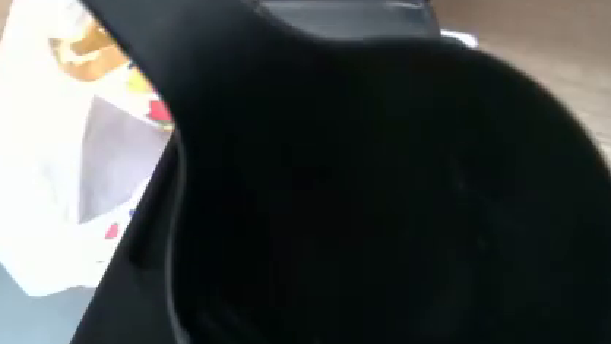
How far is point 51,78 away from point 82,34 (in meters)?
0.119

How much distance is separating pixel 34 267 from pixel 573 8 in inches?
16.79

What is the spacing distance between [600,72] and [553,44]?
1.35 inches

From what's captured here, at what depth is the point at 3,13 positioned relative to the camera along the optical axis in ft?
1.535

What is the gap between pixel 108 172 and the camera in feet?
1.293

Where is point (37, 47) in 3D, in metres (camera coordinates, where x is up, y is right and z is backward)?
(0.094, -0.203, -0.334)

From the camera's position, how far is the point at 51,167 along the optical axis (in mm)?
367

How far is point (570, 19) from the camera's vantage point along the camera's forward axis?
355 mm

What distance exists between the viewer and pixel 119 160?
0.396 m

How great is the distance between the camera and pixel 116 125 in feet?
1.319

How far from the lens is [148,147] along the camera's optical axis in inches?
15.58

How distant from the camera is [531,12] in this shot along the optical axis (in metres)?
0.362

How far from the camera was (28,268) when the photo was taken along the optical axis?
0.320 meters

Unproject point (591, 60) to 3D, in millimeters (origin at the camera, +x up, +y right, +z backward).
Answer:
(76, 192, -346)

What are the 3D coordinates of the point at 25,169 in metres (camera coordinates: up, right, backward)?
(0.002, -0.215, -0.342)

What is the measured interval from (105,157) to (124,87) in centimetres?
12.3

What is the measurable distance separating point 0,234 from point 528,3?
0.416 metres
